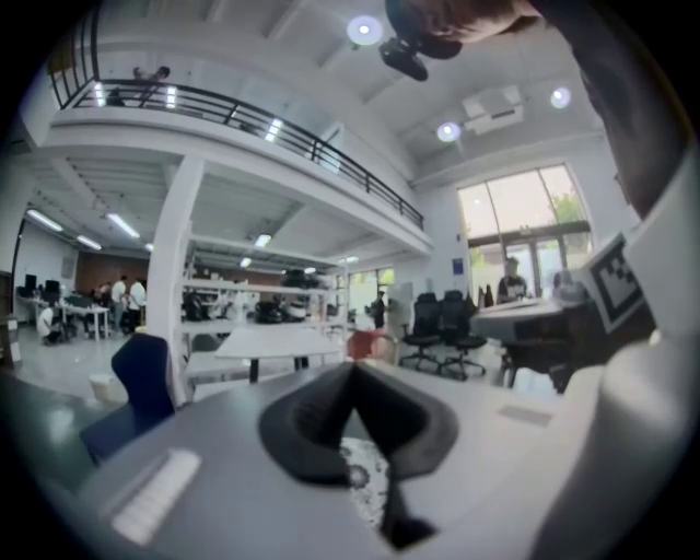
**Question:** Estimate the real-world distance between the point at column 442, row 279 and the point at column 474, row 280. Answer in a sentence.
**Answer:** Taking depth into account, the point at column 442, row 279 and the point at column 474, row 280 are 0.80 metres apart.

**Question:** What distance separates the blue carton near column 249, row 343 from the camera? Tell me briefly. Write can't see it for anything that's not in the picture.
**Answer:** can't see it

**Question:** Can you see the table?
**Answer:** yes

